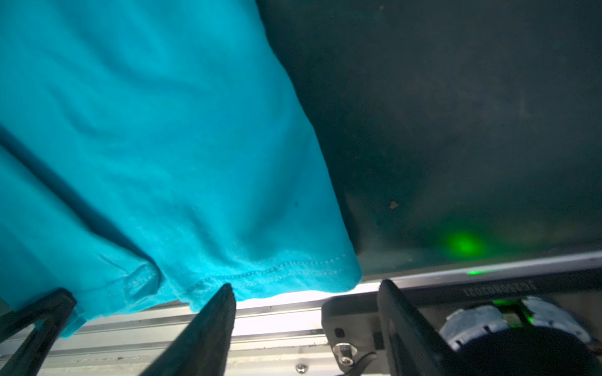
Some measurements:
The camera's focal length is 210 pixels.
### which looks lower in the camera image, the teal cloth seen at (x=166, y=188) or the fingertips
In the camera image, the fingertips appear lower than the teal cloth seen at (x=166, y=188).

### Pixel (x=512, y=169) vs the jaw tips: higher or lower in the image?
In the image, pixel (x=512, y=169) appears higher than the jaw tips.

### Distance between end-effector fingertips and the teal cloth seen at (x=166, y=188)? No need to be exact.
My estimate: 3 inches.

